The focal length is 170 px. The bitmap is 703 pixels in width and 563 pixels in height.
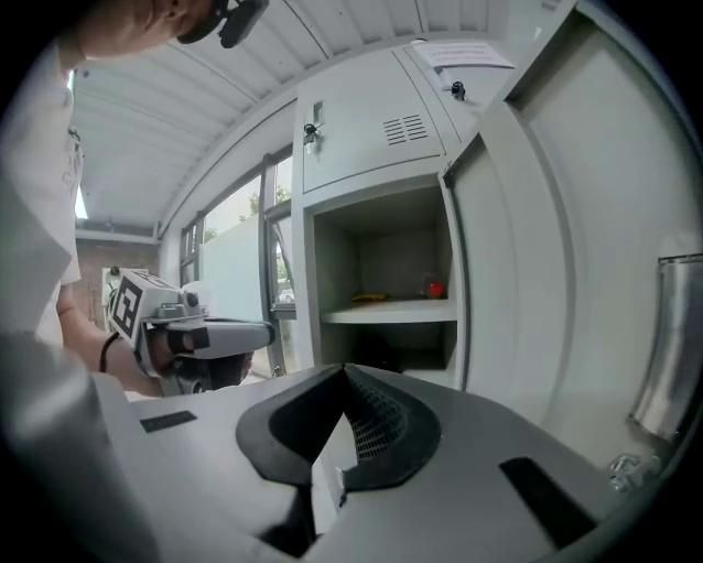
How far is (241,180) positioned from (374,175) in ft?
7.186

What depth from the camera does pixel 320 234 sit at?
37.3cm

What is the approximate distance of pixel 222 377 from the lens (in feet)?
0.526

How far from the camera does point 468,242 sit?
0.195 meters

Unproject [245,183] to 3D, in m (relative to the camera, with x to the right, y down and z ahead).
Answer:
(-1.253, -1.158, 1.590)

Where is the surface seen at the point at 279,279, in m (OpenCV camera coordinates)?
(-0.653, -0.019, 1.432)

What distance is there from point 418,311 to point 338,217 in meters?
0.269

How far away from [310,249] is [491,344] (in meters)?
0.324

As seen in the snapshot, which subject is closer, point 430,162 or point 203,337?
point 203,337

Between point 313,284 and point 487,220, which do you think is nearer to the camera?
point 487,220

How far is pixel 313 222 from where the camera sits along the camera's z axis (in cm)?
32.7

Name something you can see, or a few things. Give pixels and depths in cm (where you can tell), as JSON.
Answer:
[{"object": "locker", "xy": [386, 247], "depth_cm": 64.7}, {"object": "door", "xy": [527, 275]}, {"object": "shelf", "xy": [390, 312], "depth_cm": 29.5}]

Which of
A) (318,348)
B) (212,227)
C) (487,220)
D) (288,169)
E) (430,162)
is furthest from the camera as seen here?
(212,227)

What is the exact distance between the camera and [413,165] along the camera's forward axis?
0.746 feet

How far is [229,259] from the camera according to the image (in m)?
1.651

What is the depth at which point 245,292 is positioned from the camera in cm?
150.4

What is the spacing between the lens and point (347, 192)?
27.3cm

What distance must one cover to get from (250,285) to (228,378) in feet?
5.039
